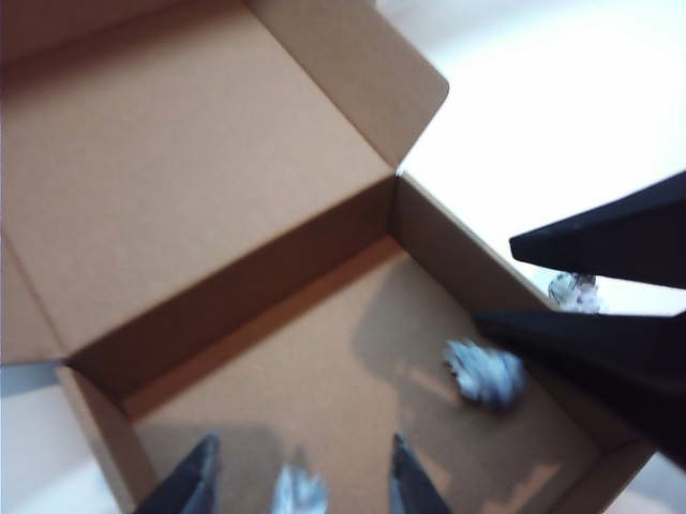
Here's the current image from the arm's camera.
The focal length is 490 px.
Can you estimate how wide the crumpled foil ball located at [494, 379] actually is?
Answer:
1.2 inches
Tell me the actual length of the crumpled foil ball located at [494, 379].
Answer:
Probably 1.7 inches.
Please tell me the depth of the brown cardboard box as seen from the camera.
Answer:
The camera is 10.2 inches from the brown cardboard box.
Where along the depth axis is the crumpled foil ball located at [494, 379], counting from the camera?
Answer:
It's 10.4 inches away.
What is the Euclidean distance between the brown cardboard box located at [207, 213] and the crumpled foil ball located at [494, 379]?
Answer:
It comes to 7.0 inches.
